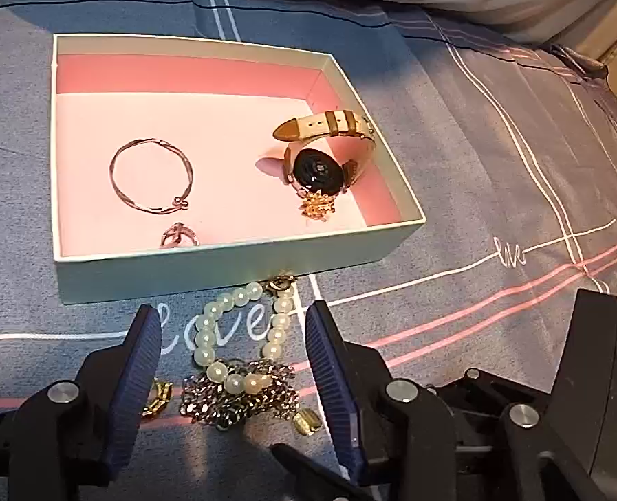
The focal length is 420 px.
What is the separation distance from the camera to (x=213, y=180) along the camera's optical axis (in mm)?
253

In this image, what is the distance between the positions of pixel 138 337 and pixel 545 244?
379 millimetres

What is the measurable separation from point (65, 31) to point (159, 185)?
0.166m

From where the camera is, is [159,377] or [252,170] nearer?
[159,377]

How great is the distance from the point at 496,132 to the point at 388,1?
0.203 m

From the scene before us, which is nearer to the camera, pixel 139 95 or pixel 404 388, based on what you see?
pixel 404 388

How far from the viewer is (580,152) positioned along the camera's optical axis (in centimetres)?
50.5

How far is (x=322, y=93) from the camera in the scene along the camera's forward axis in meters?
0.309

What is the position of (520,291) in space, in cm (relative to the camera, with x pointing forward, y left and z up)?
(31.2, -17.4, -3.7)

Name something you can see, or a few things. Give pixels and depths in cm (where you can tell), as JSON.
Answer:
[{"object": "box", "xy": [235, 271], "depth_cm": 20.6}, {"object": "thin bangle", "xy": [150, 176]}, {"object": "small ring", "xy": [179, 231]}, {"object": "watch", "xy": [321, 158], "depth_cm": 29.0}]

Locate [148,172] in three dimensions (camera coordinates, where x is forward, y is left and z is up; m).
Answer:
(0.234, 0.094, 0.045)

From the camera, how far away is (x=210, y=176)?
0.253 m

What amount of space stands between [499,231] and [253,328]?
0.228 m

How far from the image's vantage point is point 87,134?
22.5 cm

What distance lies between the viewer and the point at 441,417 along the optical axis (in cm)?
7.8

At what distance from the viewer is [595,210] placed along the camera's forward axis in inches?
17.32

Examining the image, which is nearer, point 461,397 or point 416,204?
point 461,397

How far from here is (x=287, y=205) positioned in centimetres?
27.0
